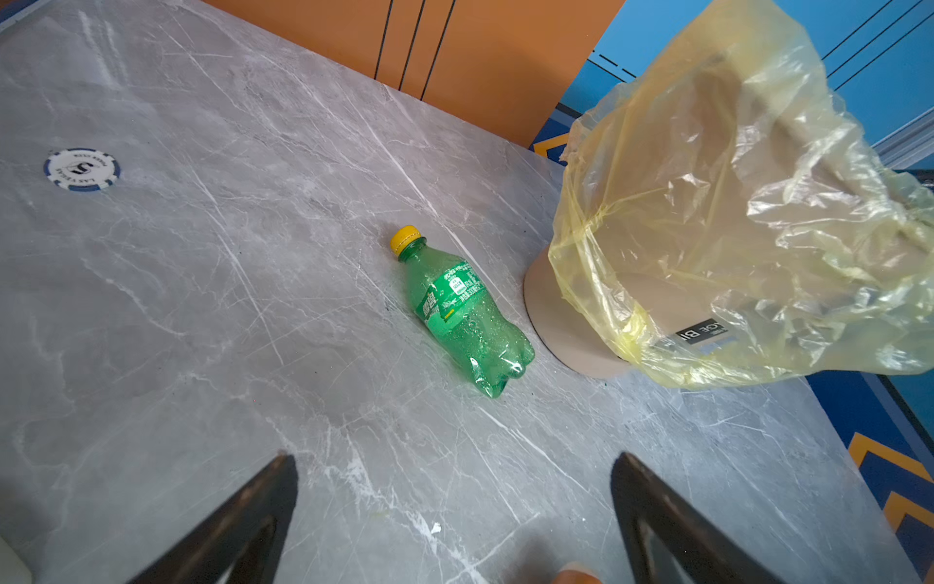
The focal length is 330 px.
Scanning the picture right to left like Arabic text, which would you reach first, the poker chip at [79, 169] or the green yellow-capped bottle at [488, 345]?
the green yellow-capped bottle

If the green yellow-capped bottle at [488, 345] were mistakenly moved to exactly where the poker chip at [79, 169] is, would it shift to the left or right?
left

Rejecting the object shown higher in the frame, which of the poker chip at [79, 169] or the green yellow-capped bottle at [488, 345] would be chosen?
the green yellow-capped bottle

